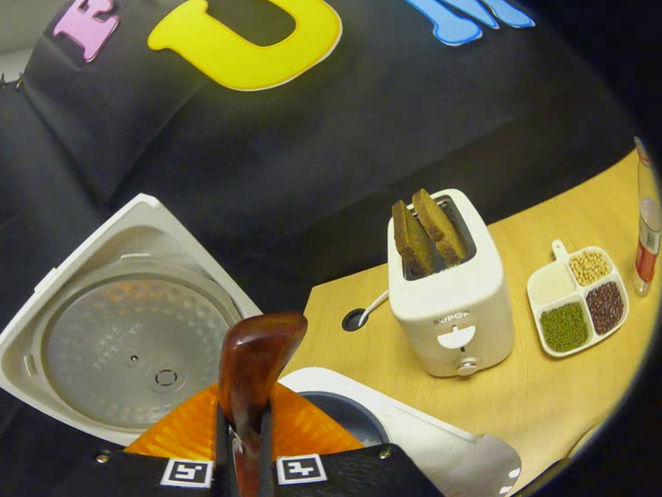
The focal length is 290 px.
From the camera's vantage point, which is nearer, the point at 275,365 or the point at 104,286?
the point at 275,365

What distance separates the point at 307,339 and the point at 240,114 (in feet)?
1.80

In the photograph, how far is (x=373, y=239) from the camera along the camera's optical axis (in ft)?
2.09

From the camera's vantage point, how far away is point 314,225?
0.63 meters

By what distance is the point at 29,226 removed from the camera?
1.380ft

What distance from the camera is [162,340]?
0.686ft

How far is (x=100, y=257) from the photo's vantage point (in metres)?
0.16

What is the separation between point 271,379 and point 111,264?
0.17m

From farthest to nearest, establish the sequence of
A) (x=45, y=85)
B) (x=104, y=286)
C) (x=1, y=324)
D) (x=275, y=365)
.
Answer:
1. (x=45, y=85)
2. (x=1, y=324)
3. (x=104, y=286)
4. (x=275, y=365)

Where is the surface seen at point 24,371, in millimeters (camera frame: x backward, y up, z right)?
(-108, -125, -246)

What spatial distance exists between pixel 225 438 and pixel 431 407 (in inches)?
13.53

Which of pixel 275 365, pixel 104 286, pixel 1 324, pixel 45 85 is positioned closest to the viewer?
pixel 275 365

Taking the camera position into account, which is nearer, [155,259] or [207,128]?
[155,259]

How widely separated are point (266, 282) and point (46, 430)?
75.9 cm

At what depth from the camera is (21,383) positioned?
10.0 centimetres

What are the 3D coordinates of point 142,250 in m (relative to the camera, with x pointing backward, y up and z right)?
(-0.185, -0.001, -0.144)

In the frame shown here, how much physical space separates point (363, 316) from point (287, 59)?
566 millimetres

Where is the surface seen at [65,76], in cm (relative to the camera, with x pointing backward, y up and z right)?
(-40.9, 64.6, -72.3)

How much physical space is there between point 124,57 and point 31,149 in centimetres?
49.1

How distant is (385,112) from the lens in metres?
0.46

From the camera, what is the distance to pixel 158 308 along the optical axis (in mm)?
203

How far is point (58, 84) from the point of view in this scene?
1.388 feet

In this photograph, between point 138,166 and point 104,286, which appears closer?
point 104,286
